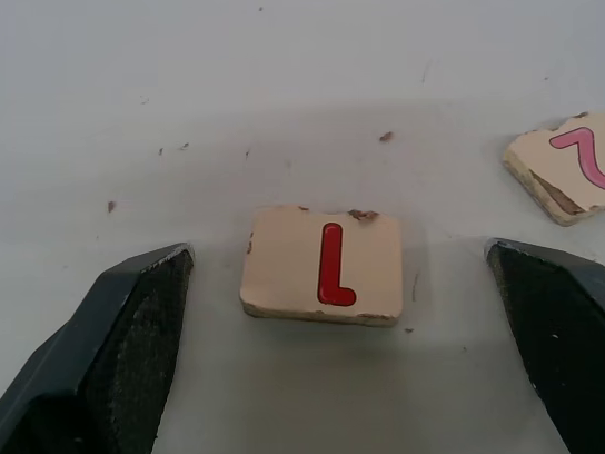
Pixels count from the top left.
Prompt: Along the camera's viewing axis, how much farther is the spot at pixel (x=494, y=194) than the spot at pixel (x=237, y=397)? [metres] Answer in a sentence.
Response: The depth of the spot at pixel (x=494, y=194) exceeds that of the spot at pixel (x=237, y=397) by 0.023 m.

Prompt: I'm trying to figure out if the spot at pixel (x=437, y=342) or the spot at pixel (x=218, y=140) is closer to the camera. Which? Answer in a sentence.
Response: Comparing the spot at pixel (x=437, y=342) with the spot at pixel (x=218, y=140), the nearer to the camera is the spot at pixel (x=437, y=342).

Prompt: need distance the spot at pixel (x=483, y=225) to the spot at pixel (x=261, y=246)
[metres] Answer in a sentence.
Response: Measured point to point, the spot at pixel (x=483, y=225) and the spot at pixel (x=261, y=246) are 0.054 m apart.

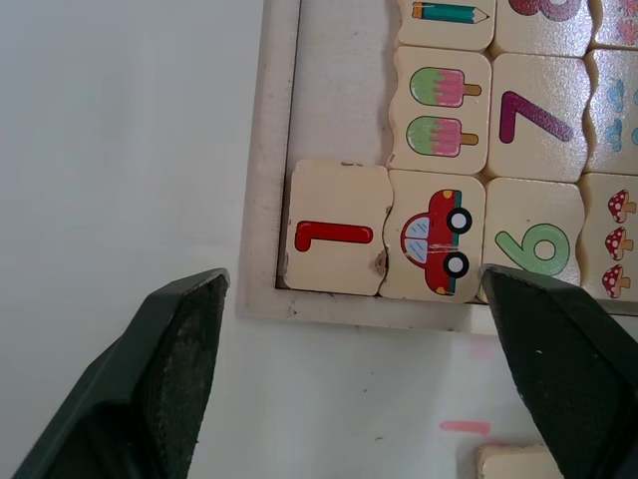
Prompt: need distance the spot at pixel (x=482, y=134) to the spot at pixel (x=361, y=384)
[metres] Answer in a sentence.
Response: Measured point to point, the spot at pixel (x=482, y=134) and the spot at pixel (x=361, y=384) are 0.078 m apart.

